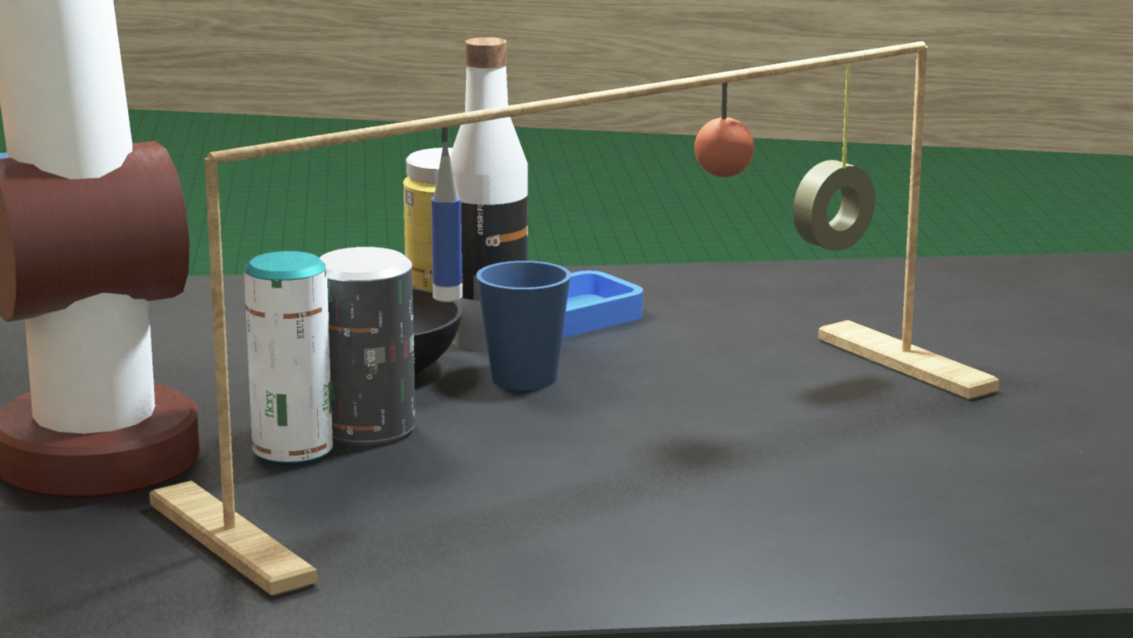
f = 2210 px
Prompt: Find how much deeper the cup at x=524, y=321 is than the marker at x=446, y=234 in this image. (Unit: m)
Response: 0.21

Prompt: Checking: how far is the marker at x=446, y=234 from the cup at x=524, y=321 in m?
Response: 0.22

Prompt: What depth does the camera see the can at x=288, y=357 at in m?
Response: 1.43

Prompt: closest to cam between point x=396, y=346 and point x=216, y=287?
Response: point x=216, y=287

